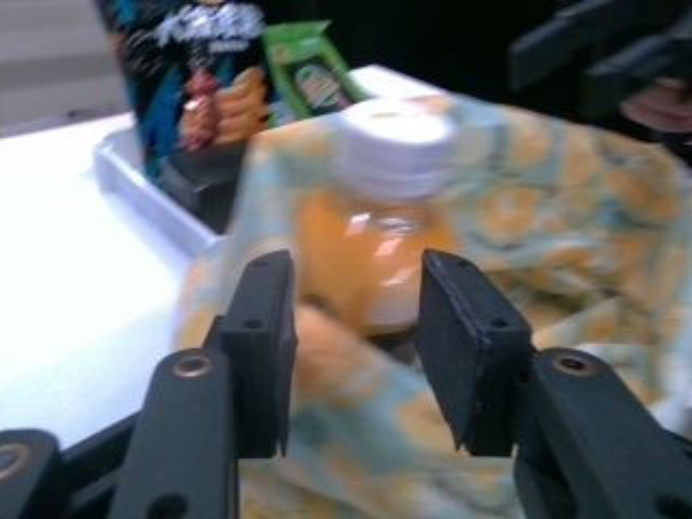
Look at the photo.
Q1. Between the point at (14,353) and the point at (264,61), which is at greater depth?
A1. The point at (264,61)

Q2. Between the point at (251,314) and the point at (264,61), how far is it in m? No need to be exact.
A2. 0.37m

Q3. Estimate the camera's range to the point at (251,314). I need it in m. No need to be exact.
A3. 0.08m

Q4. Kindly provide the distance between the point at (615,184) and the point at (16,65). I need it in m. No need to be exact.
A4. 1.29m

